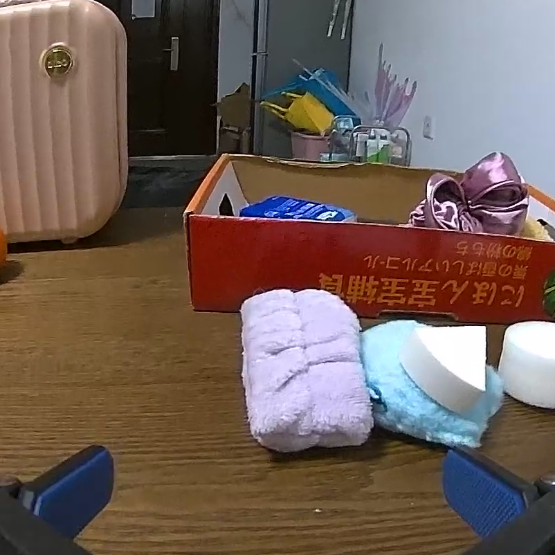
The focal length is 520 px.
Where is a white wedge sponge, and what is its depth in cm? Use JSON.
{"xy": [446, 363], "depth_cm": 21.9}
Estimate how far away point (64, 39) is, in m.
0.364
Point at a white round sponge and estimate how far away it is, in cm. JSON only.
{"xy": [546, 363], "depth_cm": 25.8}
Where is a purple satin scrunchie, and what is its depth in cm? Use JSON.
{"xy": [477, 194], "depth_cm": 37.2}
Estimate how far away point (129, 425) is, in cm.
25.2
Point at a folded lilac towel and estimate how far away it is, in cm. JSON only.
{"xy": [304, 370], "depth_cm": 23.1}
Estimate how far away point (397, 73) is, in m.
2.044
